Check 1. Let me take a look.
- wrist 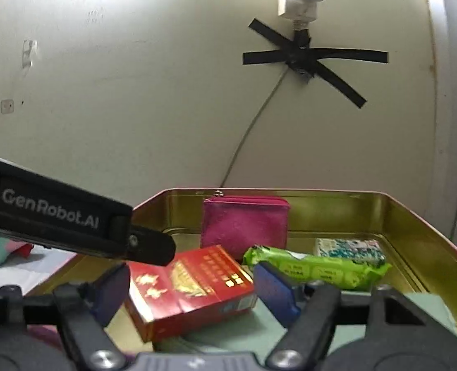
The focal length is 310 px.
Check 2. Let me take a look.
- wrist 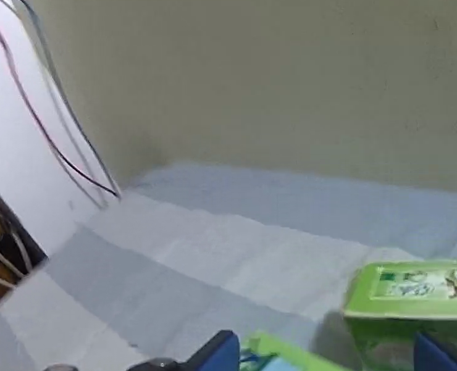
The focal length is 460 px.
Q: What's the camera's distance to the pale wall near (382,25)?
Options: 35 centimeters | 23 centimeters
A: 23 centimeters
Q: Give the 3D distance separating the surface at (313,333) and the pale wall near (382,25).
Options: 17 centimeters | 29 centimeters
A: 17 centimeters
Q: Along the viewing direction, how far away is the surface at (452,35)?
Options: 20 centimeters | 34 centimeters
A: 20 centimeters
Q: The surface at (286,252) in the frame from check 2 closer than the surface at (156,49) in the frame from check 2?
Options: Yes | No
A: Yes
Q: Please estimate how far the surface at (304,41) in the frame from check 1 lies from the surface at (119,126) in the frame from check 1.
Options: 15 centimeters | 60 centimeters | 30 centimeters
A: 30 centimeters
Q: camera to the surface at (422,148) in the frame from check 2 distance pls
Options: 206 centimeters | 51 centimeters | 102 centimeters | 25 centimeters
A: 25 centimeters
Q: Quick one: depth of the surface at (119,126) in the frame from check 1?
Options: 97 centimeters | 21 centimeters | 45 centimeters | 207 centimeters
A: 45 centimeters
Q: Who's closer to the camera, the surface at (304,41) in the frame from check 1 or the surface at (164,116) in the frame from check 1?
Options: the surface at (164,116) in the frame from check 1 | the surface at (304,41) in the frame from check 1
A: the surface at (304,41) in the frame from check 1
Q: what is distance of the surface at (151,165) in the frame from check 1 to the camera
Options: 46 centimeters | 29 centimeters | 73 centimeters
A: 46 centimeters
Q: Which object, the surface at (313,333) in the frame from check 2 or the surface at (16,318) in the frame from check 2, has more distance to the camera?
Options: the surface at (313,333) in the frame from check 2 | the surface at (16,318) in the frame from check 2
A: the surface at (16,318) in the frame from check 2
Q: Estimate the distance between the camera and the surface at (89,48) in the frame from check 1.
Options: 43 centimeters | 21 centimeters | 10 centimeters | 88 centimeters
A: 43 centimeters
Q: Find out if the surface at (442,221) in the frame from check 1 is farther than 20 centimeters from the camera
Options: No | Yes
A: Yes
